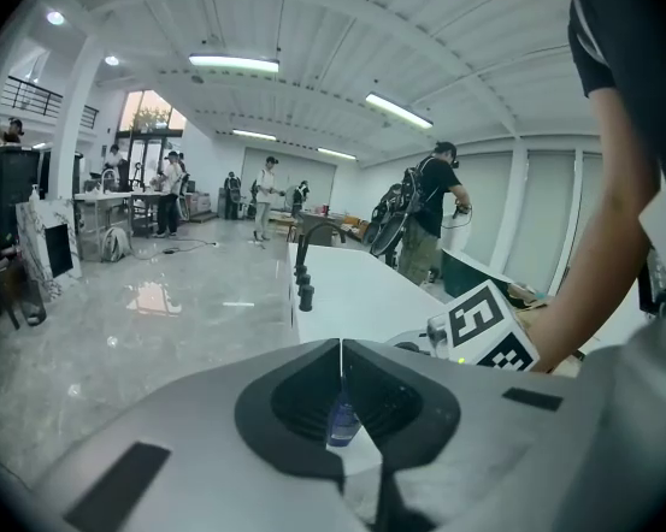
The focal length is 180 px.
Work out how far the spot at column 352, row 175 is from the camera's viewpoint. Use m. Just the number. 5.2
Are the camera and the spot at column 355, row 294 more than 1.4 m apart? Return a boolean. false
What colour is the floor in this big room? The floor is a shiny grey.
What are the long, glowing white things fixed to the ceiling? Ceiling light fixtures
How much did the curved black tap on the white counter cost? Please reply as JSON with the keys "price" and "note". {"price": null, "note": "The photo doesn't show what the tap cost, so I can't tell."}
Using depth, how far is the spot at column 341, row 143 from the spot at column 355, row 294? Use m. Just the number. 5.2
